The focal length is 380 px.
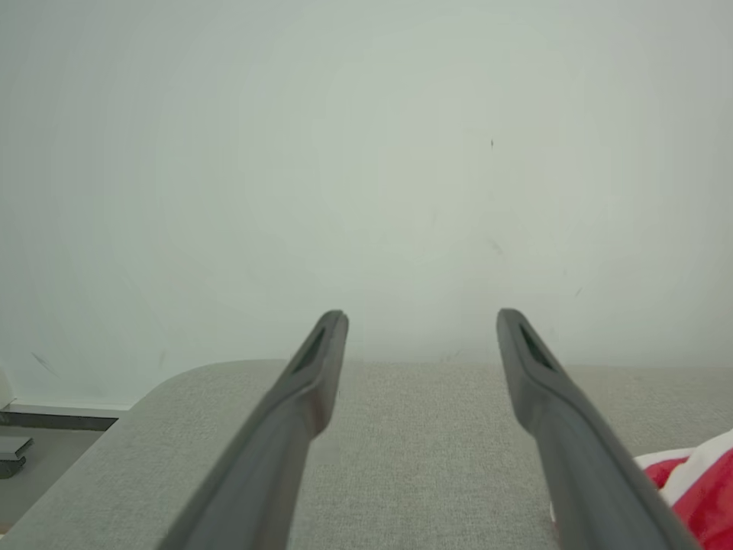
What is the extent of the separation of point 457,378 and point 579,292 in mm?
360

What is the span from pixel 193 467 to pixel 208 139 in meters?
0.474

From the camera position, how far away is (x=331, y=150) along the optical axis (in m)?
0.585

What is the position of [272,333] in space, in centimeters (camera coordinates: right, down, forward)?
(-17.0, 10.7, 71.1)

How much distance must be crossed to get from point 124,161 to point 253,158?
20.6cm

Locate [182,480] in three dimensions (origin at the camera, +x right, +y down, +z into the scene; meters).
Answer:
(-0.138, 0.155, 0.299)

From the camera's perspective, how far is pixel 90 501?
29.5cm

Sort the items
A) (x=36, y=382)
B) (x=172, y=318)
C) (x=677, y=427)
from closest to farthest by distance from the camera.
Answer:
1. (x=677, y=427)
2. (x=172, y=318)
3. (x=36, y=382)

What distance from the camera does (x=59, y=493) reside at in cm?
31.0

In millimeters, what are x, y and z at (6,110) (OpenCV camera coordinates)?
(-561, -257, 614)

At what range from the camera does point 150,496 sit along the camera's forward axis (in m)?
0.288

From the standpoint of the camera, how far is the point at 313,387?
80 mm

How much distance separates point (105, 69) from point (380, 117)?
1.356 ft

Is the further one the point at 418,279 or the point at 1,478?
the point at 1,478

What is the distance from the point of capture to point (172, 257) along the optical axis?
0.677m

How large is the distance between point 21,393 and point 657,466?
3.532 feet

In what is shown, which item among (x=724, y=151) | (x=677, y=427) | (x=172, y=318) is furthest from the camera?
(x=172, y=318)

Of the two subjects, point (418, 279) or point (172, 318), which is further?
point (172, 318)

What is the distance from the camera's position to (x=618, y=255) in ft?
1.934

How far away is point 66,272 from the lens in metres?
0.707

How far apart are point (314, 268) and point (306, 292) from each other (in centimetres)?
4.8

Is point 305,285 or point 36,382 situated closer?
point 305,285

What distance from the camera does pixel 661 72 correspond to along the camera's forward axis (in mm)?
490
